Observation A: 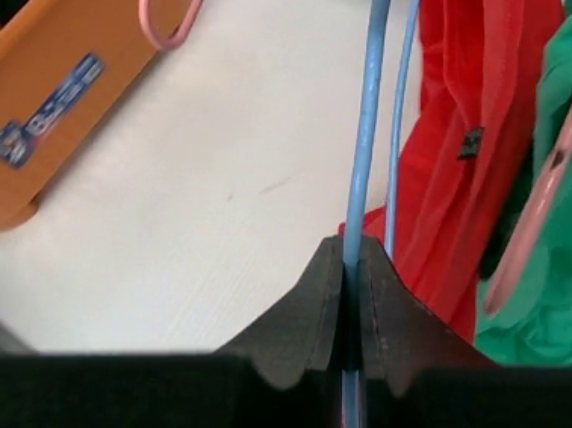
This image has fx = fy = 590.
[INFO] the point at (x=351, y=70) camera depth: 22 inches
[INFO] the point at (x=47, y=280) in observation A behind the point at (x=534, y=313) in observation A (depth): 6 inches
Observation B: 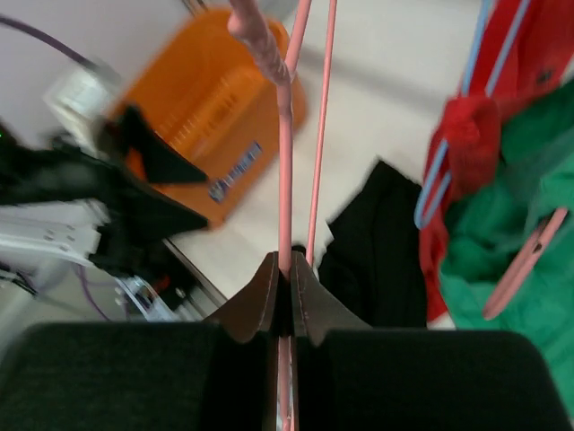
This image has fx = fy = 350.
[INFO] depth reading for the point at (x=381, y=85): 25 inches
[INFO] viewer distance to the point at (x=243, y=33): 3 inches
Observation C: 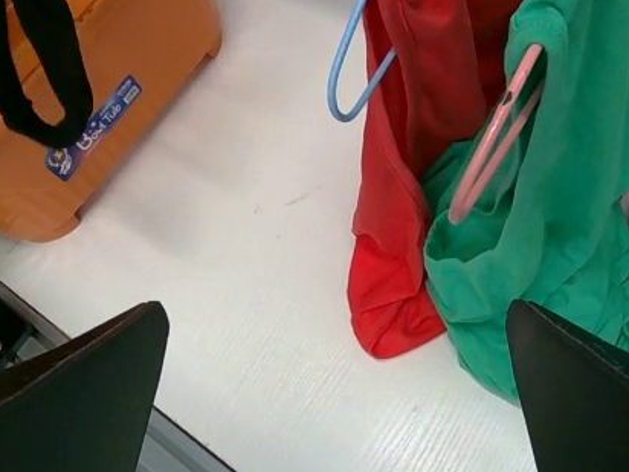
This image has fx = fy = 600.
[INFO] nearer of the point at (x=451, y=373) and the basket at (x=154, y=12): the point at (x=451, y=373)
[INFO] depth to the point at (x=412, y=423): 19 inches
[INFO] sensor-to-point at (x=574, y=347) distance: 4 inches
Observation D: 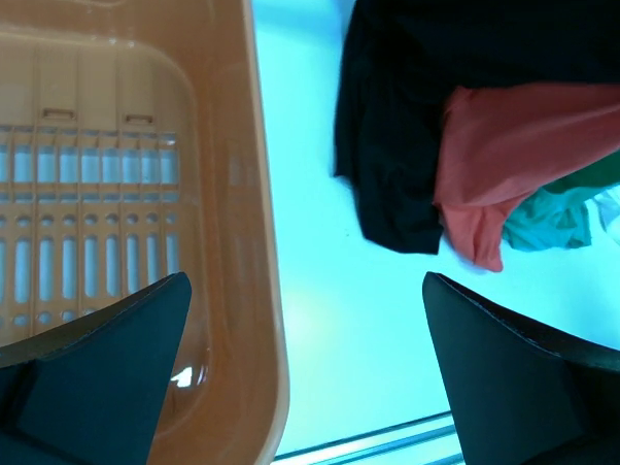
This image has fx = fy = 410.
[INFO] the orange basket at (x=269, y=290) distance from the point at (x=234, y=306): 3 inches
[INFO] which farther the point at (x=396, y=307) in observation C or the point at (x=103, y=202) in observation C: the point at (x=103, y=202) in observation C
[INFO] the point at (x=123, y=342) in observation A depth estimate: 21 inches
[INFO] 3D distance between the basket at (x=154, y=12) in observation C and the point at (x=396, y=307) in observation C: 14 inches
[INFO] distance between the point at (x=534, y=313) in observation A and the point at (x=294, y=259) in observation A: 8 inches
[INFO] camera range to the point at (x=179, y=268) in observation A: 21 inches
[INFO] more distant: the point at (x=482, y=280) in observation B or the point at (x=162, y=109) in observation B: the point at (x=162, y=109) in observation B
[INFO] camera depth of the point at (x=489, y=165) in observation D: 17 inches
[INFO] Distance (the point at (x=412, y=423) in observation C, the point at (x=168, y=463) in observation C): 8 inches
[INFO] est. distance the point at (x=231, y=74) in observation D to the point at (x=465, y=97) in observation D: 11 inches
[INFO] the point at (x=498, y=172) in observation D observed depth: 17 inches
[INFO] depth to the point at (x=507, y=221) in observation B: 14 inches
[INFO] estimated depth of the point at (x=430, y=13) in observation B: 26 inches
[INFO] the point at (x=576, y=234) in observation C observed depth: 15 inches
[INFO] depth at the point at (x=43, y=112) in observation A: 21 inches
